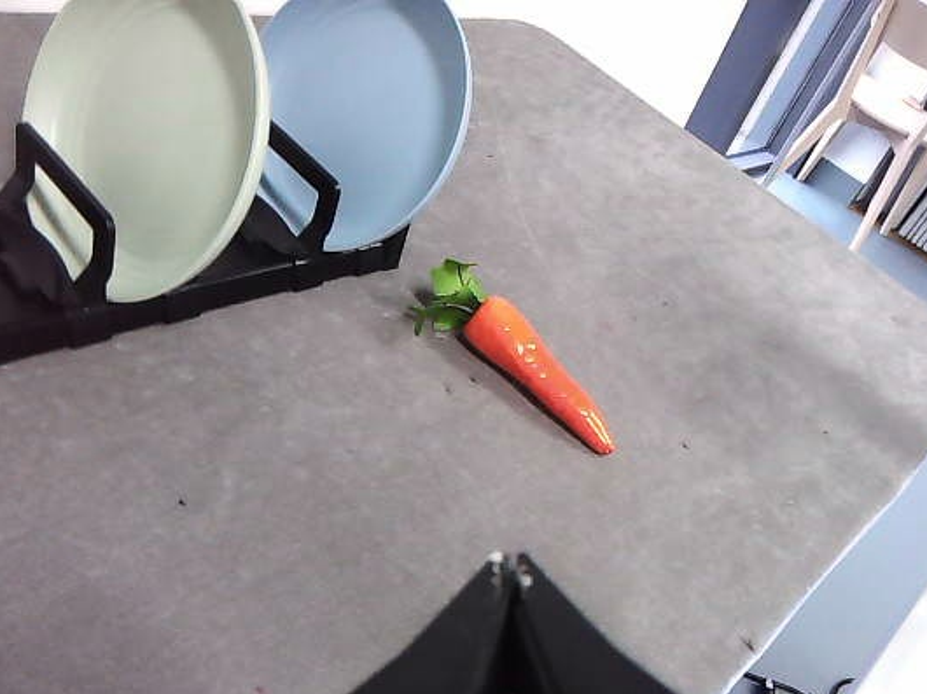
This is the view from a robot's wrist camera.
What distance along the pointing axis separates the jaws from the carrot? Use a full sentence.
=> Along the tool axis, the carrot sits beyond the tool tip by 428 mm.
How far apart are the jaw tips and the rack near (16, 306)? Use a full sentence.
=> The distance separating the rack near (16, 306) from the fingertips is 437 mm.
Find the left/right offset of the carrot relative to the tips of the gripper. Use a full sentence.
=> The left/right displacement of the carrot relative to the tool tip is 7 mm to the left.
